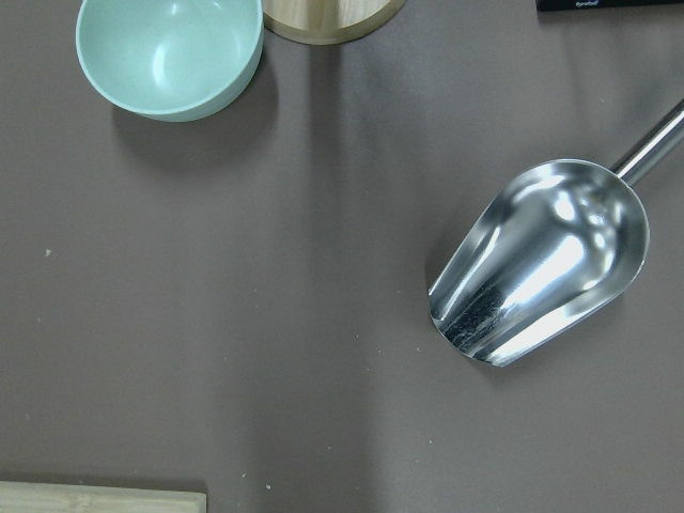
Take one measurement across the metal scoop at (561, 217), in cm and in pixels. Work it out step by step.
Real size: about 9.7 cm
Endpoints: (531, 168), (612, 299)
Size in the image = sqrt((612 - 531)^2 + (299 - 168)^2) = 154 px
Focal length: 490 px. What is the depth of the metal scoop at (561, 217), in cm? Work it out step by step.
Distance = focal length * real size / size in the image = 490 * 9.7 / 154 = 30.9 cm
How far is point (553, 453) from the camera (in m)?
0.333
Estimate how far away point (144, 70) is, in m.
0.389
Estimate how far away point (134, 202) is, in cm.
38.7
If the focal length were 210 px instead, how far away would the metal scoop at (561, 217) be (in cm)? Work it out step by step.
Distance = focal length * real size / size in the image = 210 * 9.7 / 154 = 13.2 cm
